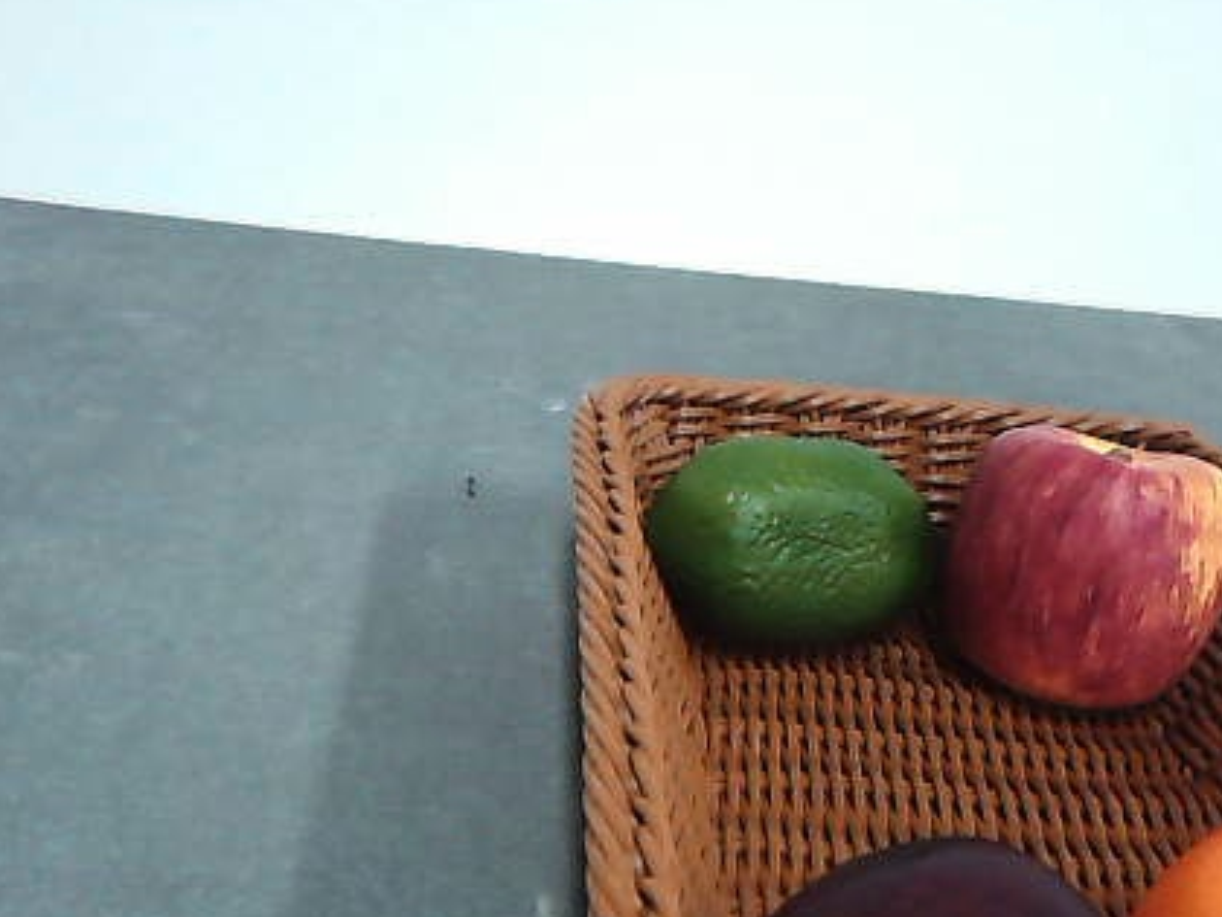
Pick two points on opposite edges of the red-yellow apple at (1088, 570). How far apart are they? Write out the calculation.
Real size: about 6.6 cm
Edges: (1060, 703), (1116, 447)
Apparent size = sqrt((1116 - 1060)^2 + (703 - 447)^2) = 262 px
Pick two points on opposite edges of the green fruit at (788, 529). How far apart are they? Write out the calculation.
Real size: about 5.6 cm
Edges: (788, 438), (788, 644)
Apparent size = 644 - 438 = 206 px
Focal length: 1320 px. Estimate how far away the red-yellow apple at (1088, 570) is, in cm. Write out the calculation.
Distance from the camera = focal length * real size / apparent size = 1320 * 6.6 / 262 = 33.3 cm
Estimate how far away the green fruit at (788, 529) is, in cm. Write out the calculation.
Distance from the camera = focal length * real size / apparent size = 1320 * 5.6 / 206 = 35.9 cm
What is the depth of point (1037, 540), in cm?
33.2
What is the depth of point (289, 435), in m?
0.490
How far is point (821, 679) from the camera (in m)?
0.365
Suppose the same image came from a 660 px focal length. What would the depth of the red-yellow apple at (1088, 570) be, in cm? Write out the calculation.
Distance from the camera = focal length * real size / apparent size = 660 * 6.6 / 262 = 16.6 cm
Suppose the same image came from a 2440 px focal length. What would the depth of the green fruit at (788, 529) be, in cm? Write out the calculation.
Distance from the camera = focal length * real size / apparent size = 2440 * 5.6 / 206 = 66.3 cm
